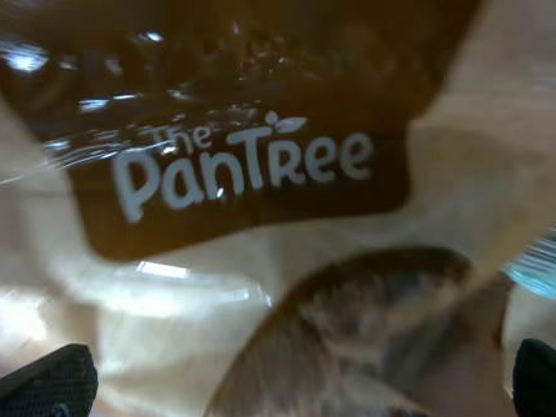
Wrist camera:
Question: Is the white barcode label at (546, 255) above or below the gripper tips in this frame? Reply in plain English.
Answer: In the frame, the white barcode label at (546, 255) is above the gripper tips.

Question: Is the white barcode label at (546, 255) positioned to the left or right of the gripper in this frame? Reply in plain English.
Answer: The answer is right.

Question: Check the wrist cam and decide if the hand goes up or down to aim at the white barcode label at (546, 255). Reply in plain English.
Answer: Up, in the camera frame.

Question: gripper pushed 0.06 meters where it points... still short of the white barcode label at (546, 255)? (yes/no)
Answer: no

